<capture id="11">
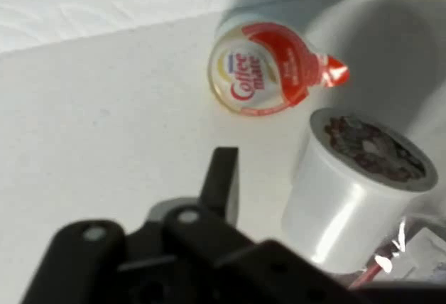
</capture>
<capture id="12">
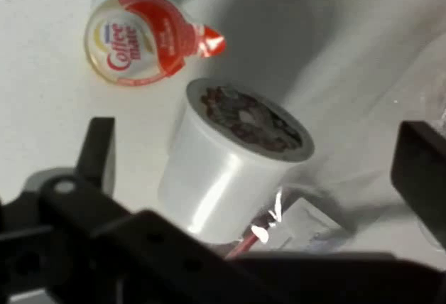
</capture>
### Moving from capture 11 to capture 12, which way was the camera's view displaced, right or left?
right

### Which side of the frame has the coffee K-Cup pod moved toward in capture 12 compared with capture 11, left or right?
left

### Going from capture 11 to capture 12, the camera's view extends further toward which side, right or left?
right

